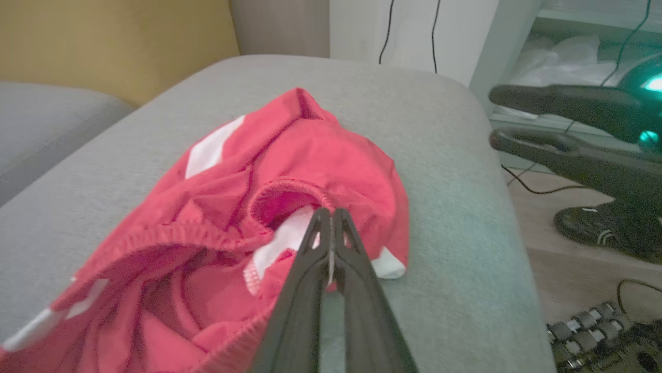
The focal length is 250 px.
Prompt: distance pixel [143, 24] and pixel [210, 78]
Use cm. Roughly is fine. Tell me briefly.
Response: The distance from pixel [143, 24] to pixel [210, 78] is 19 cm.

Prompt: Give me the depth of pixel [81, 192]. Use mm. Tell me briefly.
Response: In this image, the depth of pixel [81, 192] is roughly 215 mm.

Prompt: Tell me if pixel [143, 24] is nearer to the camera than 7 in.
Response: no

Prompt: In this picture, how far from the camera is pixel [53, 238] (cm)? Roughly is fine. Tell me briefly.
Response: In this image, the depth of pixel [53, 238] is roughly 18 cm.

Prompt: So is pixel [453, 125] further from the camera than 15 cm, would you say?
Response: yes

